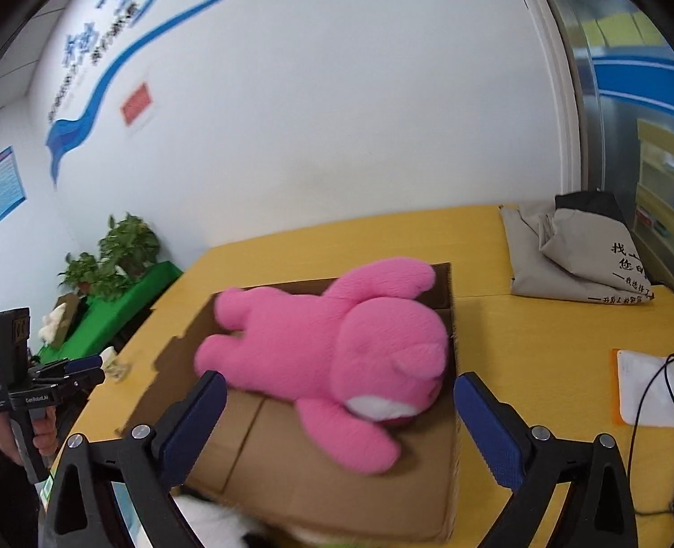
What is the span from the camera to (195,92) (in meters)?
0.691

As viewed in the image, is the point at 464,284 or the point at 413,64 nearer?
the point at 464,284

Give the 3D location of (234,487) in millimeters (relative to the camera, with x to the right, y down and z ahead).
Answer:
(-132, 267, 254)

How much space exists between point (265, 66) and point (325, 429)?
0.864 metres

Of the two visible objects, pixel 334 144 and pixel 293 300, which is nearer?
pixel 293 300

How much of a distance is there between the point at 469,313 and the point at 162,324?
2.518ft

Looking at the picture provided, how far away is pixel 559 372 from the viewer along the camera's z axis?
0.817 ft

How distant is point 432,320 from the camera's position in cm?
27.0

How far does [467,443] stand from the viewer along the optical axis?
0.233m

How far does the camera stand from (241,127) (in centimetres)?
74.6

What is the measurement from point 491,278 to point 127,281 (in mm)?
1513

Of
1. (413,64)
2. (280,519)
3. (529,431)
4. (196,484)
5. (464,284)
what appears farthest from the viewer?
(413,64)

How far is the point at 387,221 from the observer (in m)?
0.751

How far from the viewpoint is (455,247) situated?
0.553 meters

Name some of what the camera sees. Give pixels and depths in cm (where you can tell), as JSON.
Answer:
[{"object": "box", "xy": [335, 481], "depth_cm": 24.1}, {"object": "grey bag", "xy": [573, 257], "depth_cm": 33.9}, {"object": "white pouch", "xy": [654, 396]}]

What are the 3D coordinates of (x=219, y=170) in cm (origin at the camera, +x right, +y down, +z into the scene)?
(-40.9, -36.6, 85.6)

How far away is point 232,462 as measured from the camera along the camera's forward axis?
0.286 meters

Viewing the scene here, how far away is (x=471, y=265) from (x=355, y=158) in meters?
0.437
